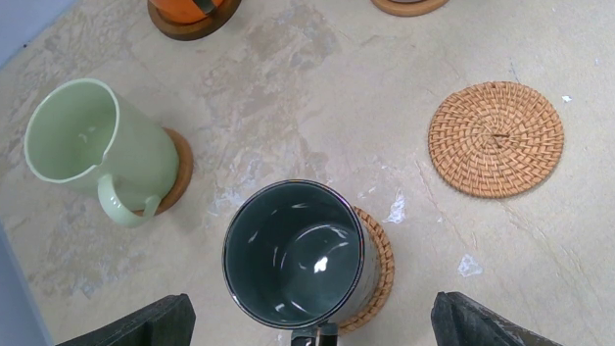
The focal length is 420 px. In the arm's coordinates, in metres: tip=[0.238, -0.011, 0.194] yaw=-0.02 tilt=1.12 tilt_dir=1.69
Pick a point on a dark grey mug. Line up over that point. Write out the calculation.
Dark grey mug: at (300, 251)
Spot straight below the gripper: (391, 329)
Gap right in the image ≈ -0.068 m
Gap up in the image ≈ 0.060 m
Image right, in the arm's axes = (cos(yaw), sin(yaw)) = (cos(-0.02), sin(-0.02)) = (1.000, -0.020)
Image up, in the arm's axes = (-sin(yaw), cos(yaw)) = (0.020, 1.000)
Move = gap right · image right + gap up · image up = -0.068 · (1.000, -0.020) + 0.060 · (0.020, 1.000) = (-0.067, 0.061) m
New position = tip + move = (0.238, -0.011) + (-0.067, 0.061) = (0.171, 0.050) m
Length of the move = √((-0.067)² + 0.061²) = 0.091 m
Already lined up (within 0.02 m)? 0.091 ≥ 0.02, so no
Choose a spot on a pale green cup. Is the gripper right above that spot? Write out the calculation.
Pale green cup: at (115, 140)
Spot straight below the gripper: (391, 329)
Gap right in the image ≈ -0.186 m
Gap up in the image ≈ 0.131 m
Image right, in the arm's axes = (cos(yaw), sin(yaw)) = (cos(-0.02), sin(-0.02)) = (1.000, -0.020)
Image up, in the arm's axes = (-sin(yaw), cos(yaw)) = (0.020, 1.000)
Move = gap right · image right + gap up · image up = -0.186 · (1.000, -0.020) + 0.131 · (0.020, 1.000) = (-0.183, 0.135) m
New position = tip + move = (0.238, -0.011) + (-0.183, 0.135) = (0.055, 0.124) m
Length of the move = √((-0.183)² + 0.135²) = 0.227 m
Lined up (within 0.02 m)? 0.227 ≥ 0.02, so no
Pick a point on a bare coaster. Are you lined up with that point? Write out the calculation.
Bare coaster: at (496, 131)
Spot straight below the gripper: (391, 329)
Gap right in the image ≈ 0.087 m
Gap up in the image ≈ 0.148 m
Image right, in the arm's axes = (cos(yaw), sin(yaw)) = (cos(-0.02), sin(-0.02)) = (1.000, -0.020)
Image up, in the arm's axes = (-sin(yaw), cos(yaw)) = (0.020, 1.000)
Move = gap right · image right + gap up · image up = 0.087 · (1.000, -0.020) + 0.148 · (0.020, 1.000) = (0.090, 0.146) m
New position = tip + move = (0.238, -0.011) + (0.090, 0.146) = (0.328, 0.135) m
Length of the move = √(0.090² + 0.146²) = 0.172 m
Lined up (within 0.02 m)? 0.172 ≥ 0.02, so no
